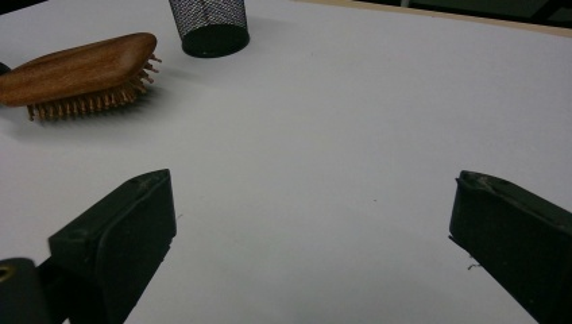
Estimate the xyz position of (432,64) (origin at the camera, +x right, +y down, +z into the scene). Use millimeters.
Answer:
(150, -100, 298)

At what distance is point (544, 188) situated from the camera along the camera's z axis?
18.6 centimetres

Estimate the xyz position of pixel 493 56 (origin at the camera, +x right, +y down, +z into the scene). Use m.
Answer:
(0.216, -0.110, 0.303)

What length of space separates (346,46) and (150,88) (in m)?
0.217

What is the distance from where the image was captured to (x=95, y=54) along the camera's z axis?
9.59 inches

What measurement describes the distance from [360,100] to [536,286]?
21.1cm

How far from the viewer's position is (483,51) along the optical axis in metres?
0.310

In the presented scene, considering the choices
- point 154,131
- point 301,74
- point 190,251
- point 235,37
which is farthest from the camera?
point 235,37

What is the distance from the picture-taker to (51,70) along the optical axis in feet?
0.783

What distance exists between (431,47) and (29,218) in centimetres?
38.9

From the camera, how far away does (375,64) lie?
0.304 metres

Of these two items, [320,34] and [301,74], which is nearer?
[301,74]

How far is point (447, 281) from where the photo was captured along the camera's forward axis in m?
0.150

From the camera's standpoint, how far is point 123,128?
9.85 inches

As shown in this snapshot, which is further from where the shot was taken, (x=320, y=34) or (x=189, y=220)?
(x=320, y=34)

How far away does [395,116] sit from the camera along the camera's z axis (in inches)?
9.56

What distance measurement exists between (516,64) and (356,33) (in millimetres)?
169
